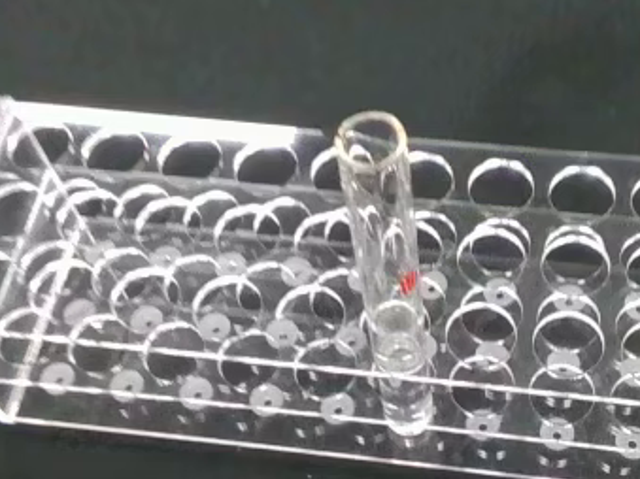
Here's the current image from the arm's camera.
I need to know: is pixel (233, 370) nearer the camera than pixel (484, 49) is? yes
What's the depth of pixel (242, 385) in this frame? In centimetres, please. ~38.5 cm
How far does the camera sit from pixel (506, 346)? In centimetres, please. ~35.6 cm
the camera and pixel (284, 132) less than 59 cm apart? yes
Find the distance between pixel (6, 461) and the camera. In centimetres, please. ~38.7 cm
